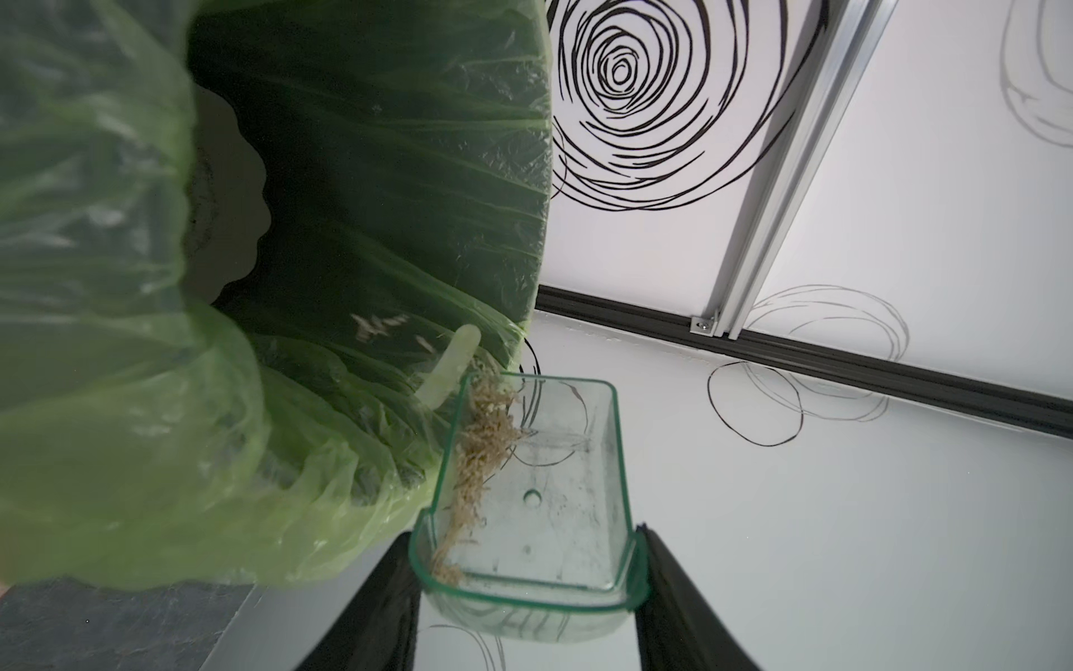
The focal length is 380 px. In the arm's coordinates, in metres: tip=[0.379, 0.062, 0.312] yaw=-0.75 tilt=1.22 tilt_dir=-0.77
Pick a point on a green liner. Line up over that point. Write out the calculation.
Green liner: at (348, 232)
Where the gripper would land: (445, 516)
Offset right in the image ≈ 0.141 m, ignoring height (the point only appears left of the landing spot because of the viewpoint)
Offset up in the image ≈ 0.028 m
Image right, in the arm's axes = (cos(yaw), sin(yaw)) = (cos(-0.75), sin(-0.75)) = (0.732, -0.682)
Image up, in the arm's axes = (-sin(yaw), cos(yaw)) = (0.682, 0.732)
Move = offset right × image right + offset up × image up = 0.141 × (0.732, -0.682) + 0.028 × (0.682, 0.732) = (0.122, -0.076) m
Goal = tip + move = (0.379, 0.062) + (0.122, -0.076) = (0.501, -0.014) m
Distance to move = √(0.122² + (-0.076)²) = 0.144 m
Lined up already (within 0.02 m)? 0.144 ≥ 0.02, so no
